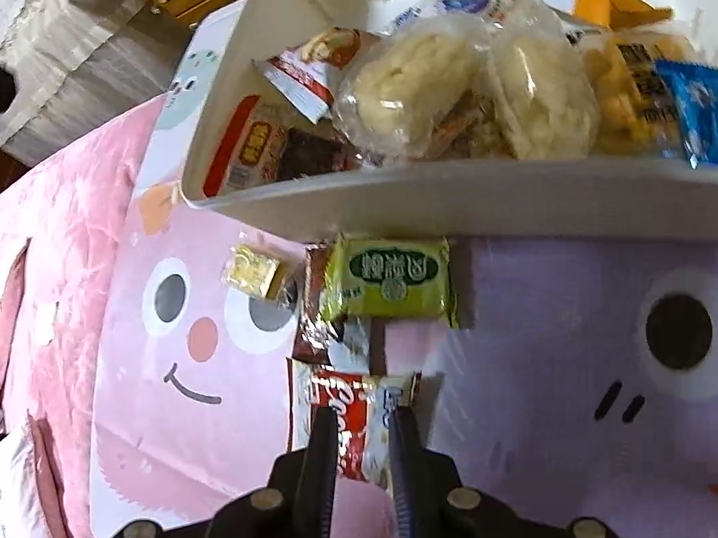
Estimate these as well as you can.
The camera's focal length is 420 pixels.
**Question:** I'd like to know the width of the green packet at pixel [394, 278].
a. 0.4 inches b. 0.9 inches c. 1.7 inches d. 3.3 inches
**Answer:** c

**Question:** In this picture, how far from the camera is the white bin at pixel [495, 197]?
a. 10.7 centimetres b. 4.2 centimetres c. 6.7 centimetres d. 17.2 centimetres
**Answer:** d

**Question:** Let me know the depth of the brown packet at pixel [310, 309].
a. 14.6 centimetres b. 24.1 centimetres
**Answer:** b

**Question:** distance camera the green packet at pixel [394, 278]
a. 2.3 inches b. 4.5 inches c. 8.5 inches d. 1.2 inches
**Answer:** c

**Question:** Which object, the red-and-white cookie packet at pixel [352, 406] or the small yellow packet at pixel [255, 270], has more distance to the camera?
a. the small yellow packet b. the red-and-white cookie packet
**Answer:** a

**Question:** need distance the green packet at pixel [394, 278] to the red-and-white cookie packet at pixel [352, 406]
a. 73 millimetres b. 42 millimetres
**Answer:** a

